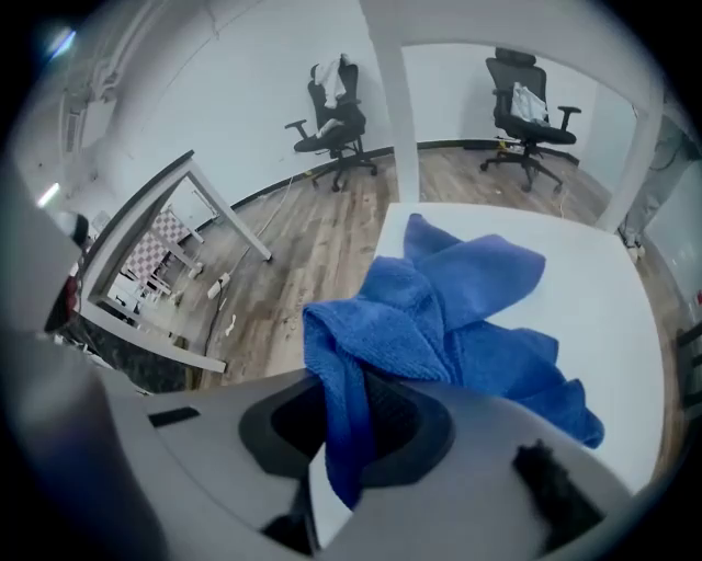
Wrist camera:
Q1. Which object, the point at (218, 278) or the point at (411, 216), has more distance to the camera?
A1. the point at (218, 278)

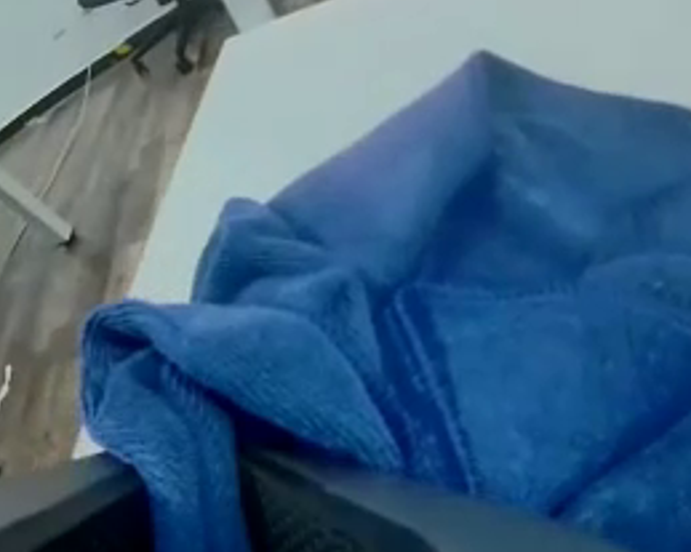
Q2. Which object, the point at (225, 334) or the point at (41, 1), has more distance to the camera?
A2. the point at (41, 1)

